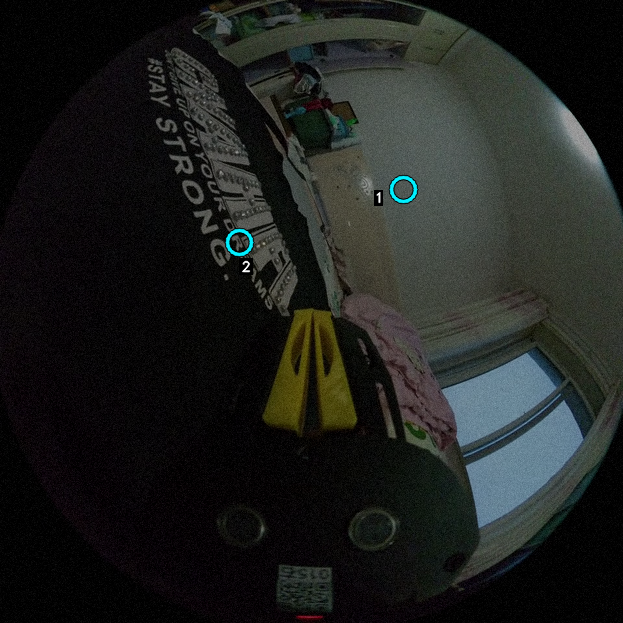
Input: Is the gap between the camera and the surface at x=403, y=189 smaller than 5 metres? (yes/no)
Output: yes
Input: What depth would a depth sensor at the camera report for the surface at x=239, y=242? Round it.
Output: Looking through the camera, the surface at x=239, y=242 is about 0.3 metres away.
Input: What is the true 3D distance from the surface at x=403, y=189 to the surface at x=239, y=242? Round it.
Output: The distance of the surface at x=403, y=189 from the surface at x=239, y=242 is about 3.1 metres.
